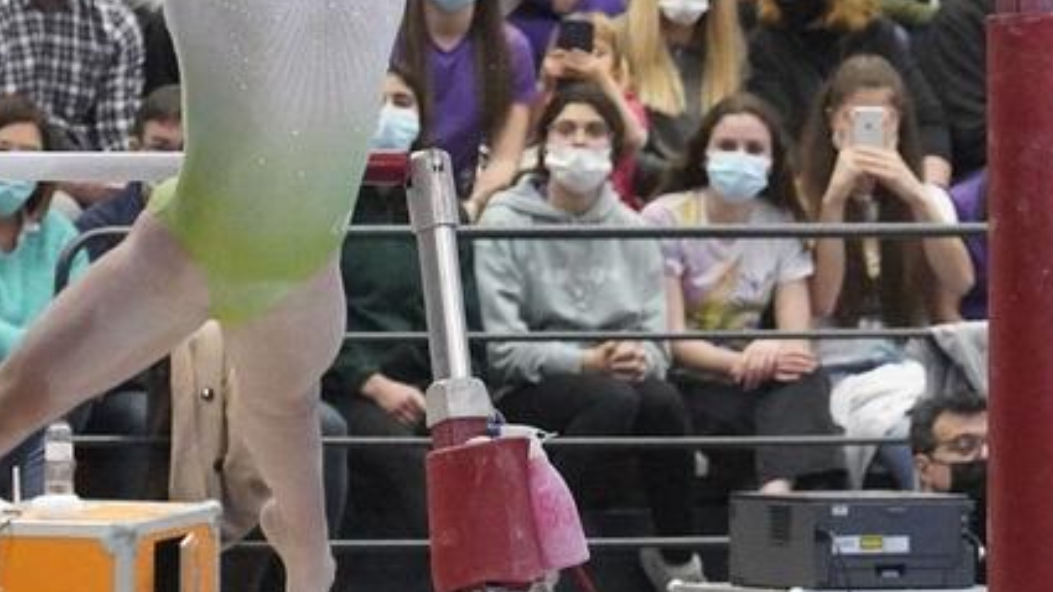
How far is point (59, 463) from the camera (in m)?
14.580
